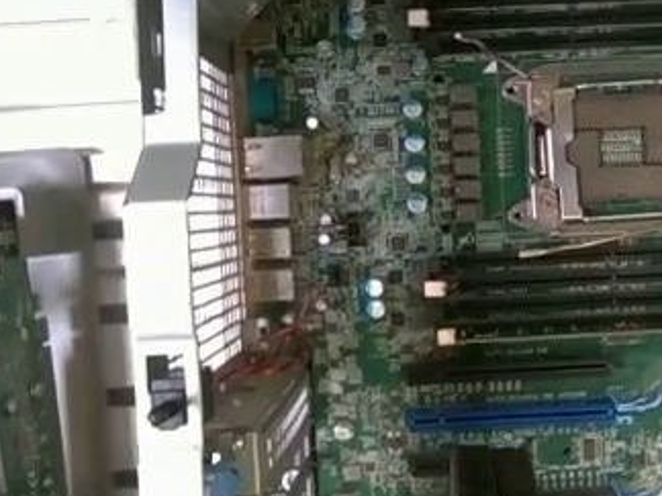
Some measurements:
Prompt: Tell me the distance from the viewpoint to the point at (528,47). In mm, please. A rough figure will do. Number only.
Response: 341

Prompt: Is the point at (285,25) nearer to the camera than the point at (158,119), or the other way round?
Response: point at (158,119)

Prompt: At what distance from the camera does the point at (262,276) appear in mm? A rough figure will do. Number only.
Response: 346

Prompt: Calculate the distance from the point at (528,47) to the point at (262,276). In mm, please. A rough figure will do. Number only.
Response: 150

Prompt: In this photo, does the point at (401,274) lie less than 270 millimeters from the point the shot was taken from?
Response: Nope.

